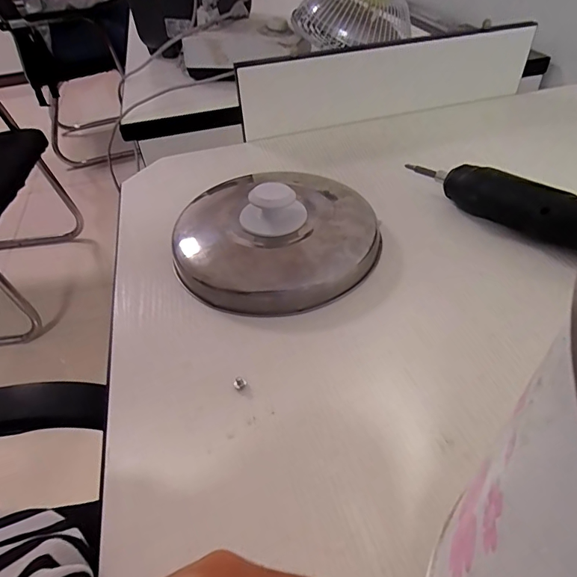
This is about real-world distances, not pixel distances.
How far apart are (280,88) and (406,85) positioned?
0.167 m

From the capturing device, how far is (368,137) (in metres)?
0.548

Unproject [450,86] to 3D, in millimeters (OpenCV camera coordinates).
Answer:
(216, -270, 572)

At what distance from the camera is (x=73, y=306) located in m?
1.529

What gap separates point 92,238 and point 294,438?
1.773 m

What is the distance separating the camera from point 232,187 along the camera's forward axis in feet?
1.445

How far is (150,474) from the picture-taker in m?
0.245

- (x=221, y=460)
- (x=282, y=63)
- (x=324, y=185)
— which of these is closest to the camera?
(x=221, y=460)

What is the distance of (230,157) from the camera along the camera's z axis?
55.1 cm

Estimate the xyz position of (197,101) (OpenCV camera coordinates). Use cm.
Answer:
(-14.3, -29.4, 67.2)

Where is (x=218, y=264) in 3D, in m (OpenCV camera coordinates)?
(-0.056, -0.019, 0.343)

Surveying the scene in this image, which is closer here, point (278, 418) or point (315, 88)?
point (278, 418)

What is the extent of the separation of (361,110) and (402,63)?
0.240 feet

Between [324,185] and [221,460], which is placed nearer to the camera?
[221,460]

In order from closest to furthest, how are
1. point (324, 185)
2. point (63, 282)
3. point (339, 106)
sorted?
1. point (324, 185)
2. point (339, 106)
3. point (63, 282)

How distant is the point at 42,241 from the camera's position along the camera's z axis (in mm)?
1784

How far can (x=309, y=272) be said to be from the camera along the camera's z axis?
32.8 centimetres

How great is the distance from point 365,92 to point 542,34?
1.959ft

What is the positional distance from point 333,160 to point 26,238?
5.541 feet

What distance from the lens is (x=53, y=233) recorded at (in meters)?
1.781

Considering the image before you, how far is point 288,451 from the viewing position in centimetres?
25.2

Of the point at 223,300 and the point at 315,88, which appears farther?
the point at 315,88

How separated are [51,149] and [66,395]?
2.070m
